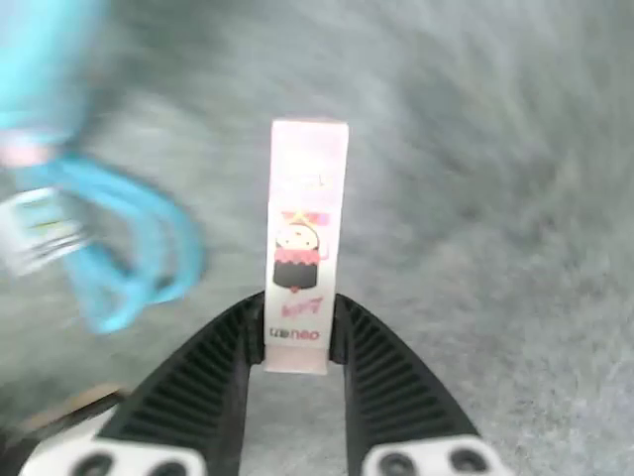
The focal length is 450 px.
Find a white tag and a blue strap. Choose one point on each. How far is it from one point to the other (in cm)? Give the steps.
White tag: at (38, 233), depth ≈ 19.3 cm
Blue strap: at (97, 278), depth ≈ 20.2 cm
Gap across the image ≈ 2.9 cm
Depth gap = 20.2 - 19.3 = 0.9 cm
Distance = sqrt(gap across the image^2 + depth gap^2) = sqrt(2.9^2 + 0.9^2) = 3.0 cm
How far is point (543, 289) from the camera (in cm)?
21.0
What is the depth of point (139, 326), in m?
0.212
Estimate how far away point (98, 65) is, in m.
0.169
